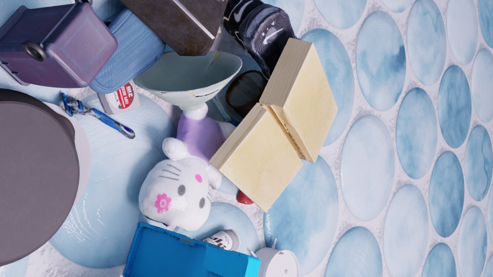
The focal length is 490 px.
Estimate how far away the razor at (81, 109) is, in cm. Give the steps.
Opposite edges: (62, 101), (134, 137)
True span parallel to the image plane ≈ 12.2 cm
Apparent span = √((134 - 62)² + (137 - 101)²) = 80 px
Distance from the camera = focal length · true span / apparent span = 490 · 12.2 / 80 = 74.7 cm
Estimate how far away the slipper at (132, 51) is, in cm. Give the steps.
Opposite edges: (149, 28), (90, 88)
True span parallel to the image plane ≈ 12.9 cm
Apparent span = √((149 - 90)² + (88 - 28)²) = 84 px
Distance from the camera = focal length · true span / apparent span = 490 · 12.9 / 84 = 75.2 cm
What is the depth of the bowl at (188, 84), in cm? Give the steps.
Opposite edges: (134, 81), (242, 61)
True span parallel to the image plane ≈ 17.3 cm
Apparent span = √((242 - 134)² + (81 - 61)²) = 110 px
Distance from the camera = focal length · true span / apparent span = 490 · 17.3 / 110 = 77.1 cm
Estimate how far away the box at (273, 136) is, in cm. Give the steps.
Opposite edges: (313, 43), (226, 178)
True span parallel to the image plane ≈ 28.1 cm
Apparent span = √((313 - 226)² + (178 - 43)²) = 161 px
Distance from the camera = focal length · true span / apparent span = 490 · 28.1 / 161 = 85.5 cm
